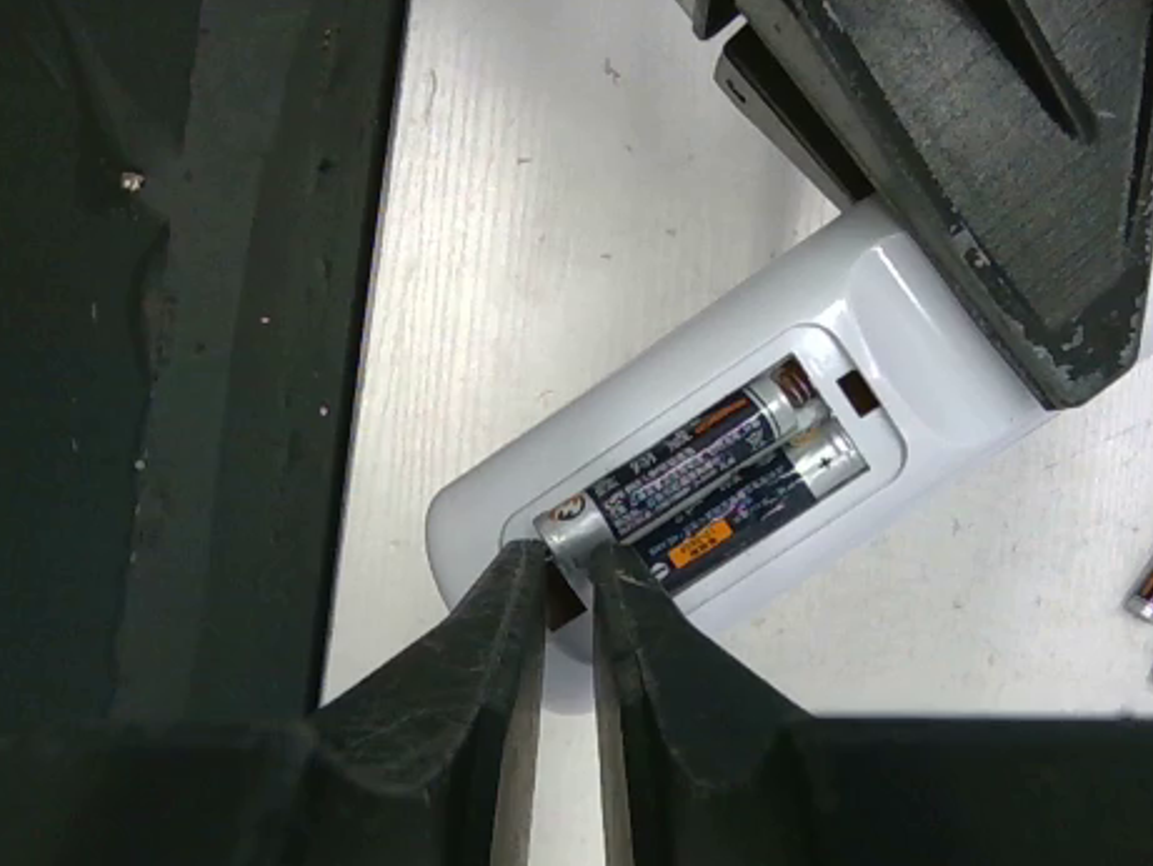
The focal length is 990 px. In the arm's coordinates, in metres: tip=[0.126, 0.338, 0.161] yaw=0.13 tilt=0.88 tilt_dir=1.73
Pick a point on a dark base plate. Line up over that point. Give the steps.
Dark base plate: pixel (91, 224)
Spot straight below the gripper: (565, 568)
Error right in the image ~ -0.162 m
Error up in the image ~ 0.091 m
Image right, in the arm's axes = (cos(yaw), sin(yaw)) = (cos(0.13), sin(0.13)) = (0.992, 0.130)
Image up, in the arm's axes = (-sin(yaw), cos(yaw)) = (-0.130, 0.992)
Move = error right * image right + error up * image up = -0.162 * (0.992, 0.130) + 0.091 * (-0.130, 0.992) = (-0.173, 0.069) m
Target = tip + move = (0.126, 0.338) + (-0.173, 0.069) = (-0.047, 0.407) m
Length of the move = sqrt((-0.173)**2 + 0.069**2) = 0.186 m
Lined up to begin with (within 0.02 m)? 0.186 >= 0.02, so no
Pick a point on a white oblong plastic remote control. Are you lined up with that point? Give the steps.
White oblong plastic remote control: pixel (939, 386)
Spot straight below the gripper: (565, 568)
Error right in the image ~ 0.055 m
Error up in the image ~ 0.027 m
Image right, in the arm's axes = (cos(yaw), sin(yaw)) = (cos(0.13), sin(0.13)) = (0.992, 0.130)
Image up, in the arm's axes = (-sin(yaw), cos(yaw)) = (-0.130, 0.992)
Move = error right * image right + error up * image up = 0.055 * (0.992, 0.130) + 0.027 * (-0.130, 0.992) = (0.051, 0.034) m
Target = tip + move = (0.126, 0.338) + (0.051, 0.034) = (0.177, 0.372) m
Length of the move = sqrt(0.051**2 + 0.034**2) = 0.061 m
Lined up (within 0.02 m)? 0.061 >= 0.02, so no
